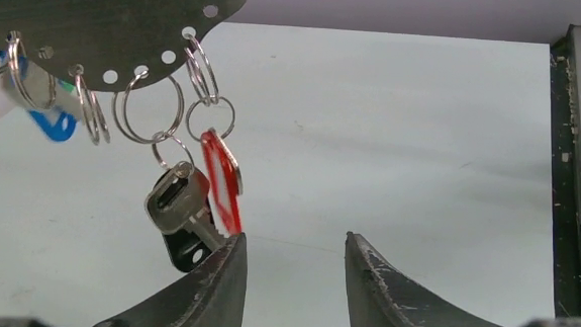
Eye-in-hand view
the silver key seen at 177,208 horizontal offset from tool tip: 4.4 cm to the left
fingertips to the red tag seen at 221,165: 4.2 cm
